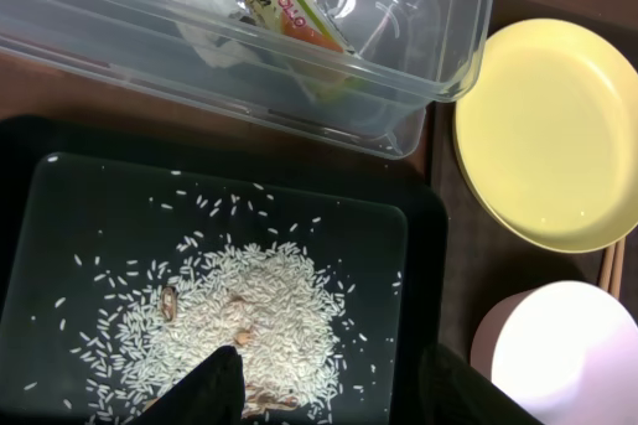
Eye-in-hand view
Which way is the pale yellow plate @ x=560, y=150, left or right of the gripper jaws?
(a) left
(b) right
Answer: (b) right
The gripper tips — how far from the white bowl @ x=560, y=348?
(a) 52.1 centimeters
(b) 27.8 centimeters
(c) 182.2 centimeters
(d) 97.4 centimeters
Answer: (b) 27.8 centimeters
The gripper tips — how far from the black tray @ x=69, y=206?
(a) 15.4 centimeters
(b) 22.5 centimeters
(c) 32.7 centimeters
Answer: (b) 22.5 centimeters
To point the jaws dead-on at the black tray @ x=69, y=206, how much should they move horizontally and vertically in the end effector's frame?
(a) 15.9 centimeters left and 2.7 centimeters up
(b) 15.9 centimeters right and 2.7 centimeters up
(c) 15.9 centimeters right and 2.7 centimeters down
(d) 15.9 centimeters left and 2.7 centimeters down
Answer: (d) 15.9 centimeters left and 2.7 centimeters down
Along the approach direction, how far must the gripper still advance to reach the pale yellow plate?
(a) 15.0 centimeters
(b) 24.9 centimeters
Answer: (b) 24.9 centimeters
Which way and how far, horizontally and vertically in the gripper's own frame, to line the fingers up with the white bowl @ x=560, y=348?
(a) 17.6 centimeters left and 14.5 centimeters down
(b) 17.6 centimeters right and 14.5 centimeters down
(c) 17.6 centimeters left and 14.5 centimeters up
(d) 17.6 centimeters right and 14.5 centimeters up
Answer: (b) 17.6 centimeters right and 14.5 centimeters down
